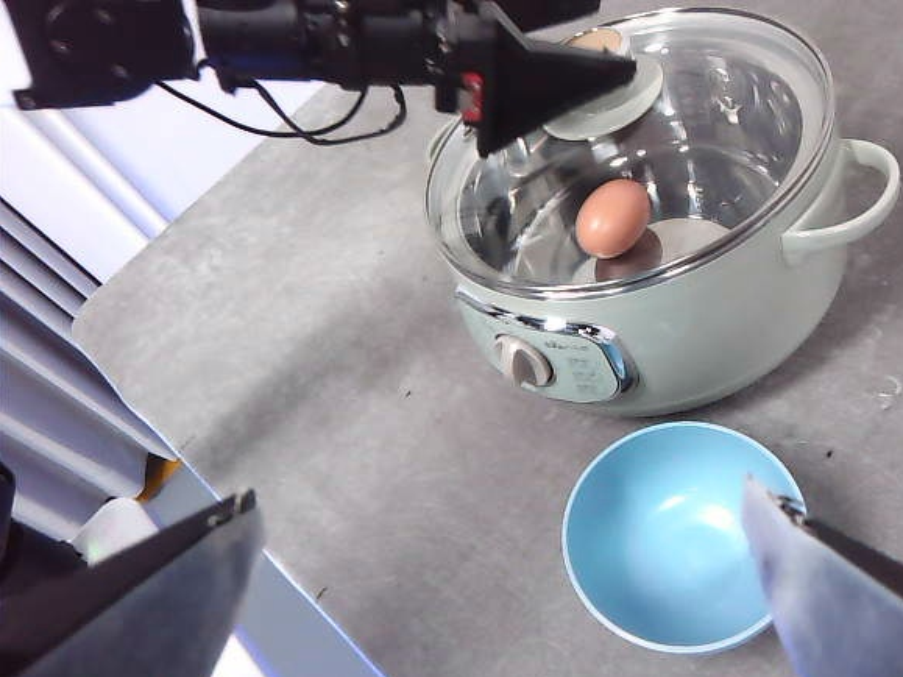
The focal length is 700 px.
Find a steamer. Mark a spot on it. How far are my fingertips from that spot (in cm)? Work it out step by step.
Where the fingertips would meet: pixel (509, 507), depth ≈ 13.4 cm
Steamer: pixel (701, 342), depth ≈ 37.1 cm
Forward = object depth - fingertip depth = 37.1 - 13.4 = 23.7 cm
Right of the fingertips ≈ 10.1 cm
Down from the fingertips ≈ -4.2 cm
Distance = sqrt(forward^2 + right^2 + down^2) = sqrt(23.7^2 + 10.1^2 + (-4.2)^2) = 26.1 cm
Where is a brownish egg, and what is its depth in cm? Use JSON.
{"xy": [613, 217], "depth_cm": 45.1}
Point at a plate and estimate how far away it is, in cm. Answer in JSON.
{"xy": [663, 540], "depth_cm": 39.2}
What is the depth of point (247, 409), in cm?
60.3
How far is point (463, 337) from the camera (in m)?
0.56
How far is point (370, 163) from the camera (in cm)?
76.3
